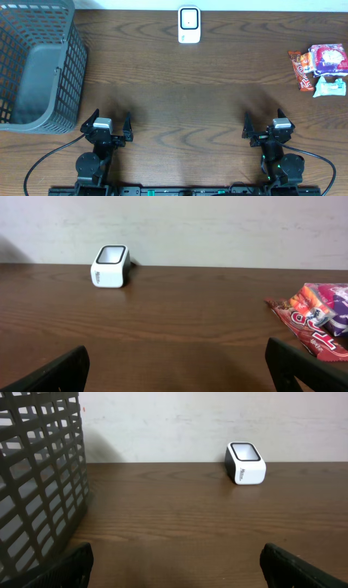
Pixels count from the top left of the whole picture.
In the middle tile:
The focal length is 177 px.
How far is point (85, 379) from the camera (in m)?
0.090
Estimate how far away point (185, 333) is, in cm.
33.9
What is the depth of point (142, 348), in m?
0.310
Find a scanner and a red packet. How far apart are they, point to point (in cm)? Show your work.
Scanner: at (110, 266), depth: about 45.5 cm
Red packet: at (311, 324), depth: about 31.2 cm
Offset across the image: about 42.8 cm
Depth offset = 45.5 - 31.2 = 14.3 cm
Total distance = sqrt(offset across the image^2 + depth offset^2) = sqrt(42.8^2 + 14.3^2) = 45.1 cm
